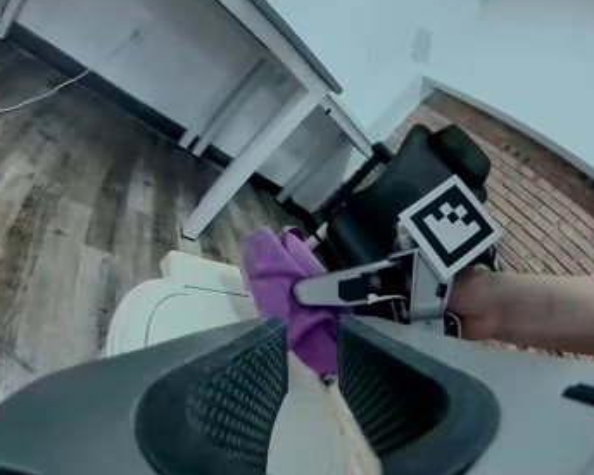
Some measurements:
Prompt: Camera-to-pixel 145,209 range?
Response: around 85.4 centimeters

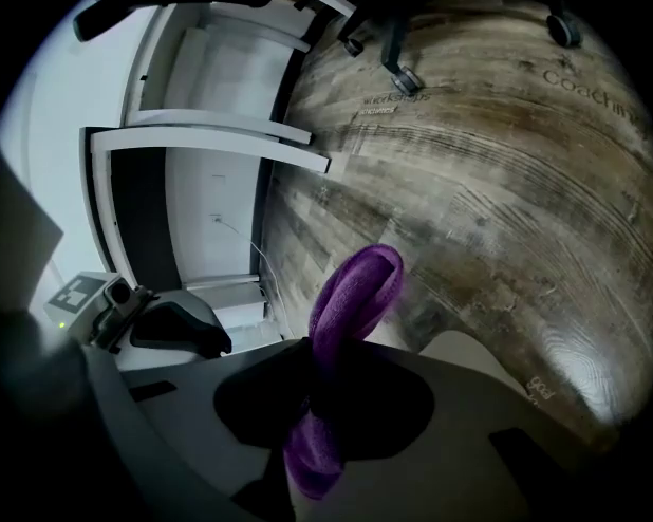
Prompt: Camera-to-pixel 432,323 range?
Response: around 26.4 centimeters

